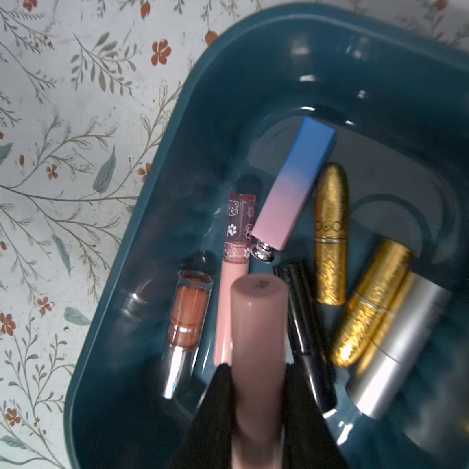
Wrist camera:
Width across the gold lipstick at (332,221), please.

1.8 cm

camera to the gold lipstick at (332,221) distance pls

15.1 cm

